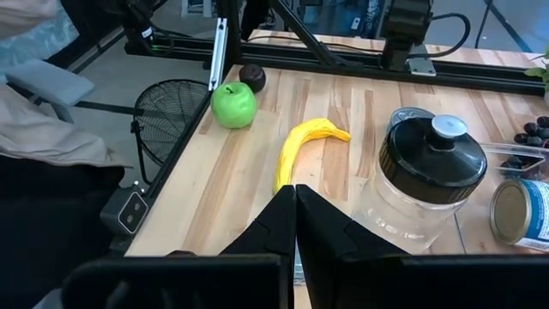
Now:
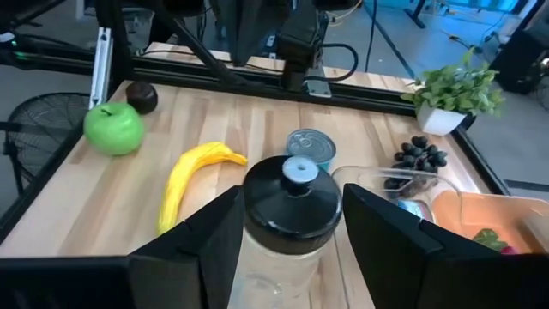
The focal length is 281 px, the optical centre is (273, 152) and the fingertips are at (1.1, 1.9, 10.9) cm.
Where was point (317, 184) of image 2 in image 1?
[462, 141]
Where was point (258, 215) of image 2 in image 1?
[402, 162]
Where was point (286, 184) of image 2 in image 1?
[431, 140]
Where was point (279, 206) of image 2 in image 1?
[423, 157]
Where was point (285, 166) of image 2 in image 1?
[433, 122]
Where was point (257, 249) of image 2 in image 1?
[395, 195]
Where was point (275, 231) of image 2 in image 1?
[418, 176]
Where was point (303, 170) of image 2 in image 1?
[451, 126]
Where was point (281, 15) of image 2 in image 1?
out of view
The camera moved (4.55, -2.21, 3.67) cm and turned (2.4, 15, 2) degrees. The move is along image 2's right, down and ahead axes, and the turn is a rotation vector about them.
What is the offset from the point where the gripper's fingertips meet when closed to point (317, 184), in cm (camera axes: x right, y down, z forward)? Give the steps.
Same point in image 1: (462, 141)
Lens distortion: small
Without the rotation = (462, 141) rotated by (-2.4, -15, -2) degrees = (369, 149)
Shift in x = 369 - 317 = 52 px
Pixels from centre = 369 - 273 = 96 px
Depth = (focal length * move right - pixels from centre * move ahead) / shift = (281 * 4.55 - 96 * 3.67) / 52 = (1278.55 - 352.32) / 52 = 926.23 / 52 = 17.8 cm
Right of the camera = (x - centre x) * depth / focal length = (317 - 273) * 17.8 / 281 = 2.8 cm
Down from the camera = (y - centre y) * depth / focal length = (184 - 152) * 17.8 / 281 = 2.0 cm
Offset = (right, down, depth) - fingertips = (2.8, 2.0, 17.8) - (1.1, 1.9, 10.9) = (1.7, 0.1, 6.9) cm
Between the fingers? no
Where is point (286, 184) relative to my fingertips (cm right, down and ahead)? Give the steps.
Same point in image 1: (431, 140)
Lens distortion: small
Without the rotation = (431, 140) rotated by (-2.4, -15, -2) degrees = (345, 149)
Shift in x = 345 - 286 = 59 px
Pixels from centre = 345 - 273 = 72 px
Depth = (focal length * move right - pixels from centre * move ahead) / shift = (281 * 4.55 - 72 * 3.67) / 59 = (1278.55 - 264.24) / 59 = 1014.31 / 59 = 17.2 cm
Right of the camera = (x - centre x) * depth / focal length = (286 - 273) * 17.2 / 281 = 0.8 cm
Down from the camera = (y - centre y) * depth / focal length = (184 - 152) * 17.2 / 281 = 2.0 cm
Offset = (right, down, depth) - fingertips = (0.8, 2.0, 17.2) - (1.1, 1.9, 10.9) = (-0.3, 0.1, 6.3) cm
Between the fingers? no
